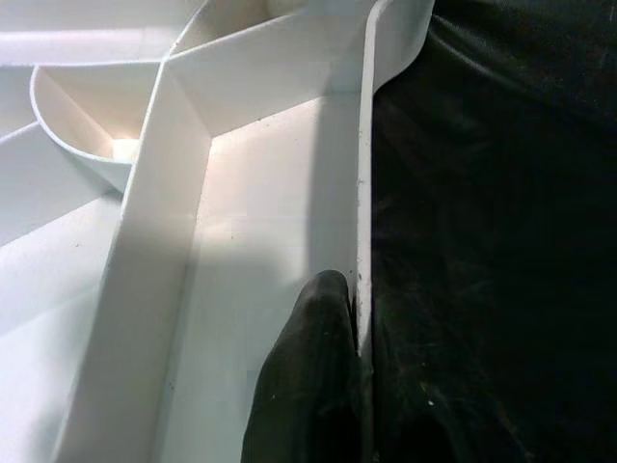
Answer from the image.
From where the picture was taken, the spot at (406, 258) is about 102 mm away.
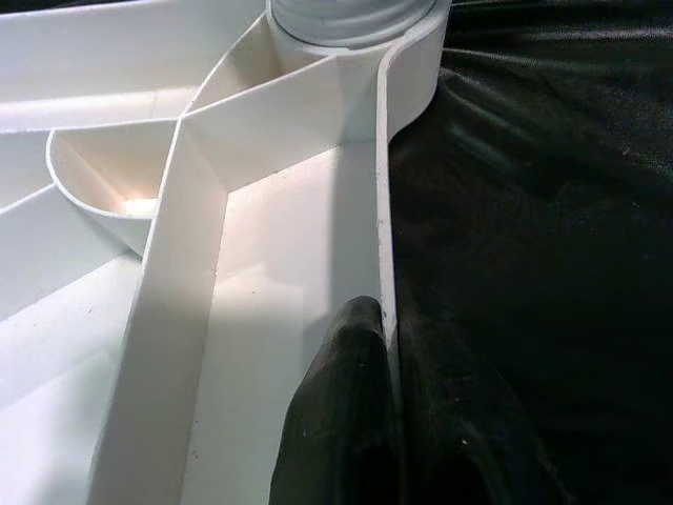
From where the picture was taken, the spot at (477, 369) is about 66 mm away.
